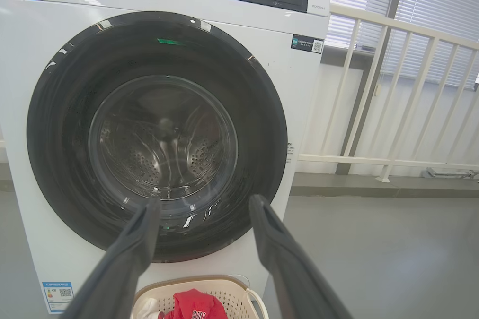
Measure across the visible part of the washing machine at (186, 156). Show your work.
Physical size ≈ 59.6 cm
Edge pixels: (7, 156), (296, 156)
Size in the image = 296 - 7 = 289 px
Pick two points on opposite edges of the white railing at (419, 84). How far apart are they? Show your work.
Physical size ≈ 93.7 cm
Edge pixels: (402, 166), (431, 29)
Size in the image = sqrt((431 - 402)^2 + (166 - 29)^2) = 140 px
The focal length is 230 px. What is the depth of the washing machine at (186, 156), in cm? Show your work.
Depth = focal length * physical size / size in the image = 230 * 59.6 / 289 = 47.4 cm
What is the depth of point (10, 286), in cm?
69.1
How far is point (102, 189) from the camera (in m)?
0.495
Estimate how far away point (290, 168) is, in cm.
53.5
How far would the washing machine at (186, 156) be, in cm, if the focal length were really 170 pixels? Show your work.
Depth = focal length * physical size / size in the image = 170 * 59.6 / 289 = 35.1 cm
